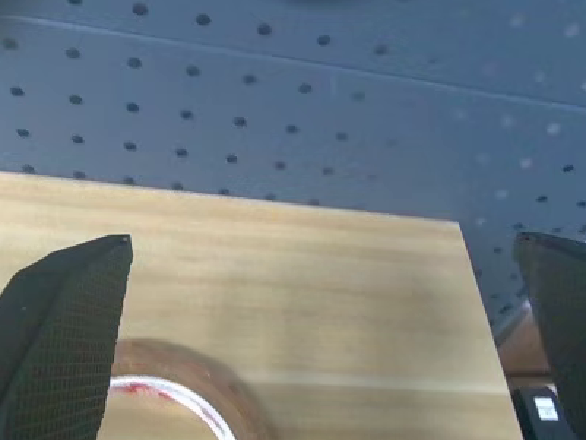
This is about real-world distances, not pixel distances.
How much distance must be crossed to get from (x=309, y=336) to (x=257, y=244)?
0.05m

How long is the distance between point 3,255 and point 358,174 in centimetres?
17.0

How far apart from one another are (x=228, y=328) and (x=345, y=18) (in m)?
0.13

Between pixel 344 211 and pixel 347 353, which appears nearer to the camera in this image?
pixel 347 353

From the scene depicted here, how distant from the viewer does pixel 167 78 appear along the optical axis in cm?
24.1

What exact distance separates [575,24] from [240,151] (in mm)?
151

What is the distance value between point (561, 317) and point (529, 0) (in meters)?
0.17

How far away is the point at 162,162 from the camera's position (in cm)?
28.3

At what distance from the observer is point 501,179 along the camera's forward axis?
296 mm

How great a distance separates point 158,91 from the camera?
0.25 metres

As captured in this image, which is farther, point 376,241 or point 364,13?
point 376,241

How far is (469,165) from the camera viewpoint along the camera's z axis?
0.945ft

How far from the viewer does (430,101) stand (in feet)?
0.83

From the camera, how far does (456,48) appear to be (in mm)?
232

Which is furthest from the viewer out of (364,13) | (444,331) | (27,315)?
(444,331)

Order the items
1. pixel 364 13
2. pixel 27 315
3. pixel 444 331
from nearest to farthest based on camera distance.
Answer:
1. pixel 27 315
2. pixel 364 13
3. pixel 444 331

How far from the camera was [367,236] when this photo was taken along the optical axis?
0.975 ft

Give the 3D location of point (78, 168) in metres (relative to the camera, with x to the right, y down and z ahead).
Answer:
(-0.107, -0.026, 0.283)

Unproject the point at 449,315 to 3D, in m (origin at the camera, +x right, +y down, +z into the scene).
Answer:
(0.073, 0.044, 0.274)

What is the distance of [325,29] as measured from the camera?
0.22m

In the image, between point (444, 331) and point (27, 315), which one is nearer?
point (27, 315)

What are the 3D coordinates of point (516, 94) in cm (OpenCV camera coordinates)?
(9.7, -5.5, 25.3)

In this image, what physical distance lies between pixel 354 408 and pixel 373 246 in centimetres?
8.7
